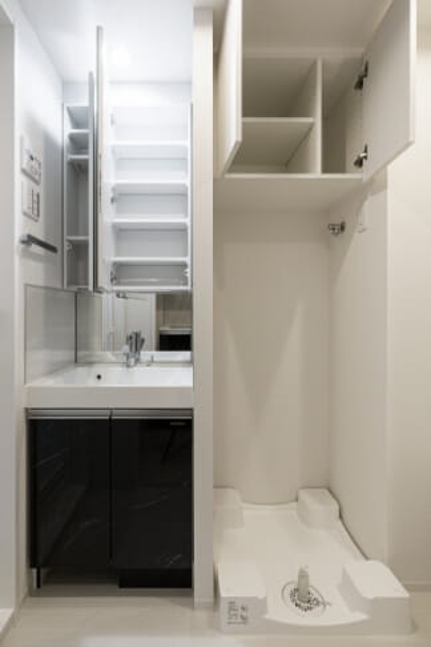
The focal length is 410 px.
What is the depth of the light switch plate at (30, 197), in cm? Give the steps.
Endpoints: (30, 181), (30, 219)
Physical size ≈ 16.1 cm
Apparent size = 219 − 181 = 38 px
Depth = focal length × physical size ÷ apparent size = 410 × 16.1 ÷ 38 = 173.7 cm
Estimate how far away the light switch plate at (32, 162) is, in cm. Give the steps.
Endpoints: (22, 134), (39, 184)
Physical size ≈ 22.3 cm
Apparent size = √((39 − 22)² + (184 − 134)²) = 53 px
Depth = focal length × physical size ÷ apparent size = 410 × 22.3 ÷ 53 = 172.5 cm
